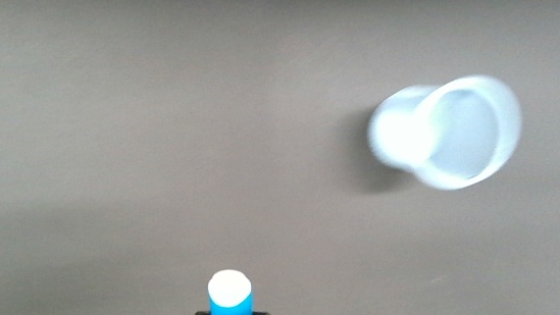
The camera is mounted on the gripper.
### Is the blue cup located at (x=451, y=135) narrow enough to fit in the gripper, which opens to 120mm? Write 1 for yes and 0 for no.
1

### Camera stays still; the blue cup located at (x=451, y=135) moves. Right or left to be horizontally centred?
left

